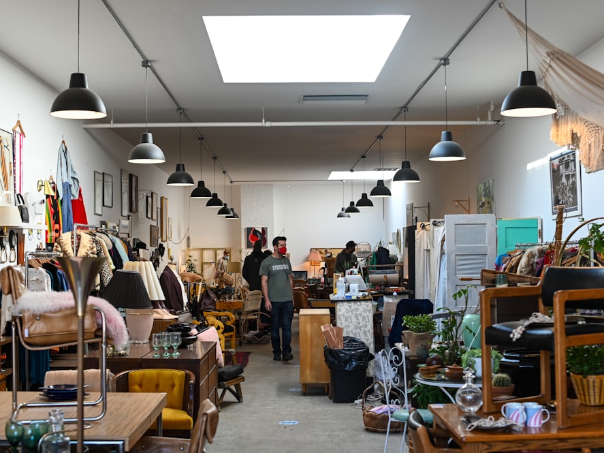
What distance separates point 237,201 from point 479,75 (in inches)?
539

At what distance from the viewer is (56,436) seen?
8.01 feet

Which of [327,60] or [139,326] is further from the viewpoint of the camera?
[327,60]

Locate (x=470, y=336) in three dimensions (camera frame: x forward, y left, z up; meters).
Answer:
(5.16, -1.26, -0.83)

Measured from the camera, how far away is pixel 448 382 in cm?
435

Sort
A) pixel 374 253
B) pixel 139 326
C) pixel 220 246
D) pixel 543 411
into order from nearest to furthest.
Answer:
pixel 543 411 → pixel 139 326 → pixel 374 253 → pixel 220 246

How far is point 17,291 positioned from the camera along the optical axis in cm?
292

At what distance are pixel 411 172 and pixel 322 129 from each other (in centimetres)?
248

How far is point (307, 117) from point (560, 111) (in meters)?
5.66

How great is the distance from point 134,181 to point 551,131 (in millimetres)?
9067

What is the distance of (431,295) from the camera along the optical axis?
1014 cm

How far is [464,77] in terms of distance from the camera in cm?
842

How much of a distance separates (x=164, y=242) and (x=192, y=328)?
1055 cm

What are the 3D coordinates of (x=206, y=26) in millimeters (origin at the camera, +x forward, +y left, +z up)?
(6420, 890, 1869)

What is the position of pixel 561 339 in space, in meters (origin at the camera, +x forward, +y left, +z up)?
(3.12, -1.17, -0.51)

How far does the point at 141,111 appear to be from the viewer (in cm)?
1010

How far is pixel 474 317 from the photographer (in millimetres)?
5153

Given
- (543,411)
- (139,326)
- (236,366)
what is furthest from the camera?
(236,366)

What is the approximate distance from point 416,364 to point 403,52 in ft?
10.9

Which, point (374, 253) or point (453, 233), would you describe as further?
point (374, 253)

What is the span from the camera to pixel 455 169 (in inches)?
518

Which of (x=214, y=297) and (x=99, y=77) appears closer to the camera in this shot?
(x=99, y=77)

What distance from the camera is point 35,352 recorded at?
6160 millimetres
